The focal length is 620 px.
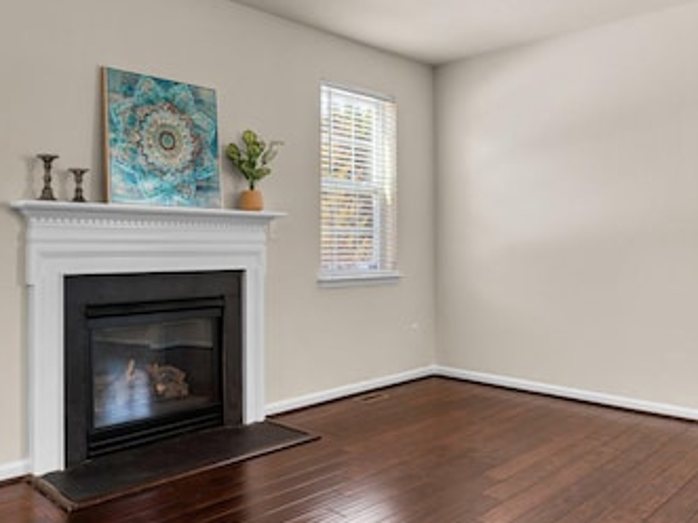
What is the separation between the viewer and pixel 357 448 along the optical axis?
11.5 ft

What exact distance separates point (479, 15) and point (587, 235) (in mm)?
1714

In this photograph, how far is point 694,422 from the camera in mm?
4270

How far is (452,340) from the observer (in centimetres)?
541

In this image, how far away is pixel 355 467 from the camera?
10.5ft

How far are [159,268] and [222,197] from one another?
0.65 meters

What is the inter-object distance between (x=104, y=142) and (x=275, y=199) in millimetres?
1278

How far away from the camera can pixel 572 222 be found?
15.6ft

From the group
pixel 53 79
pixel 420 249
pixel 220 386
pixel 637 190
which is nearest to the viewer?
pixel 53 79

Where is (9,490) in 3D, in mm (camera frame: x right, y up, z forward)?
(-1555, -1045, 2723)

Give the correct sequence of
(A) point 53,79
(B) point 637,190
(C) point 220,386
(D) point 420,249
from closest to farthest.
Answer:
(A) point 53,79
(C) point 220,386
(B) point 637,190
(D) point 420,249

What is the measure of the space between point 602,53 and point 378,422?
9.66 feet

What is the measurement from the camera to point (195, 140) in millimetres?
3510

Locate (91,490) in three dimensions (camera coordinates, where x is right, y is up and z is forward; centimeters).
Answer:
(-115, -101, 269)

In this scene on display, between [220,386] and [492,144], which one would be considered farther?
[492,144]

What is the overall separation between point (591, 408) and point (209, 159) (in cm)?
308

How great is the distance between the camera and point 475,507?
110 inches

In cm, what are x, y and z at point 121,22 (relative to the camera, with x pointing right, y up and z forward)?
(-124, 130, 318)

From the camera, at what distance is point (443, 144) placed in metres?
5.38

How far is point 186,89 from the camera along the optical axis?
3.48 metres

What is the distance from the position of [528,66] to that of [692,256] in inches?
69.0

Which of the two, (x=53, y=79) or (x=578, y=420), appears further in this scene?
(x=578, y=420)

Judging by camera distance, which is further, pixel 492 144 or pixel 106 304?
pixel 492 144
